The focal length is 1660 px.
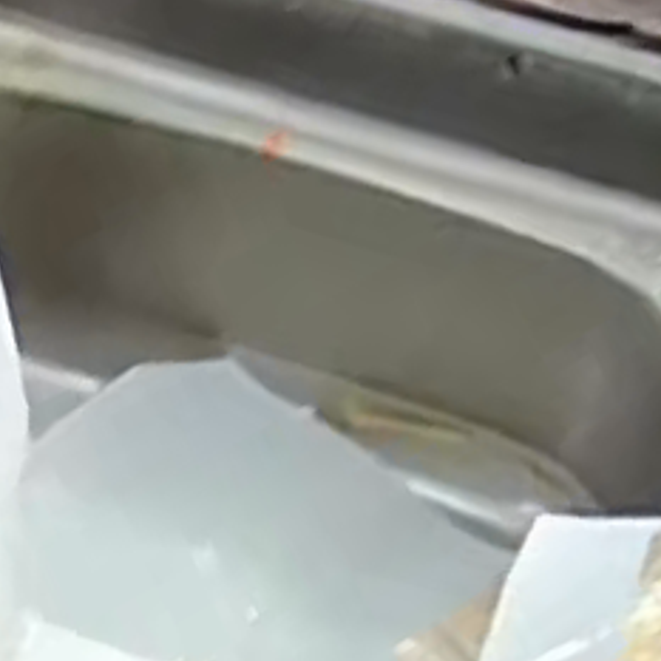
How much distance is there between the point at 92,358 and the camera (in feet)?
2.713

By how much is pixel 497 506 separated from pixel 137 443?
0.177 metres

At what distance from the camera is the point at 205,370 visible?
0.824 metres

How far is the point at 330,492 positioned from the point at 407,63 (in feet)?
0.680

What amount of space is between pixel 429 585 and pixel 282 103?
9.46 inches

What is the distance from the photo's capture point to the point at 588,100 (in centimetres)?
75.1

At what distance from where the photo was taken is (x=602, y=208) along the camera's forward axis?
0.731 metres

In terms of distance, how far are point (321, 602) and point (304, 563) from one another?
0.021 metres

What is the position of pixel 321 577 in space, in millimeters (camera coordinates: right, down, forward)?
(-4, 113, 775)

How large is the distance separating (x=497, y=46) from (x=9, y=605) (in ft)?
1.123

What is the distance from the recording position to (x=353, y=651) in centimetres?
76.1

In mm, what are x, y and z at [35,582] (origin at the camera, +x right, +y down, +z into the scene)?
(-136, 115, 781)

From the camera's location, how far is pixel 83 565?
0.786 m

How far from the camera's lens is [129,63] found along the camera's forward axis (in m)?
0.812

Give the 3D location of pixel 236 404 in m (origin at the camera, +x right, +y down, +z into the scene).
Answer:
(-0.045, 0.035, 0.814)

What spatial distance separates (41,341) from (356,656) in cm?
21.5

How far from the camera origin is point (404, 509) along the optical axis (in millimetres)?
775

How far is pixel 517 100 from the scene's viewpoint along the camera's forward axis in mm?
772
